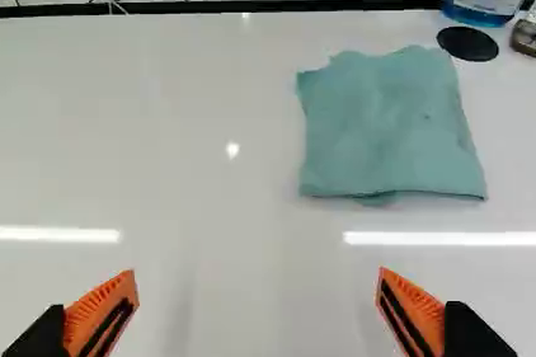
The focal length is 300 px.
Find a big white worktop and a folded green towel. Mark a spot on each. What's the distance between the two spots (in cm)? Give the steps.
Big white worktop: at (89, 149), depth ≈ 35.5 cm
Folded green towel: at (389, 122), depth ≈ 33.7 cm
Gap across the image ≈ 34.5 cm
Depth gap = 35.5 − 33.7 = 1.8 cm
Distance = √(gap across the image² + depth gap²) = √(34.5² + 1.8²) = 34.5 cm
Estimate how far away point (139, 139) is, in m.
0.362
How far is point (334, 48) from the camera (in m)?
0.450
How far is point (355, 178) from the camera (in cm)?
30.9
